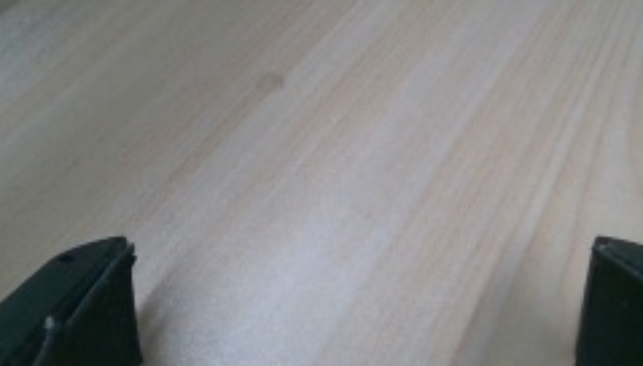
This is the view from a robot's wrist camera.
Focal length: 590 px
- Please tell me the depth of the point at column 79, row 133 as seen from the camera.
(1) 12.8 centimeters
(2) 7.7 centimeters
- 1
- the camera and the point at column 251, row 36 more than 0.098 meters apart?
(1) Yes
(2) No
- 1
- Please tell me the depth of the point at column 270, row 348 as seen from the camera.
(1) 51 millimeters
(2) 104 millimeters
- 2
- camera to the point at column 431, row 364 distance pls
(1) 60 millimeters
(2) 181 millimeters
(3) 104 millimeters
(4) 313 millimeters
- 3
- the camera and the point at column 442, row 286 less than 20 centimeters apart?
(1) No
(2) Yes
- 2
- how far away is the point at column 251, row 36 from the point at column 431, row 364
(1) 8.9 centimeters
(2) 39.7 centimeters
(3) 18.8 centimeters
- 1
